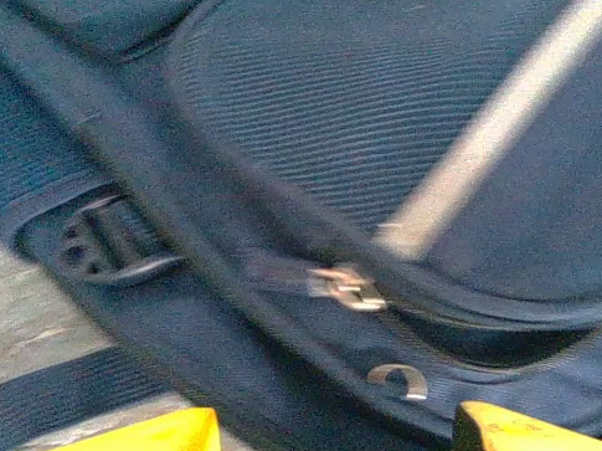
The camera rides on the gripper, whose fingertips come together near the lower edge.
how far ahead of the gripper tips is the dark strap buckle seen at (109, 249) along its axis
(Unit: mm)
79
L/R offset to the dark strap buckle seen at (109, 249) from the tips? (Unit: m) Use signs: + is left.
0.076
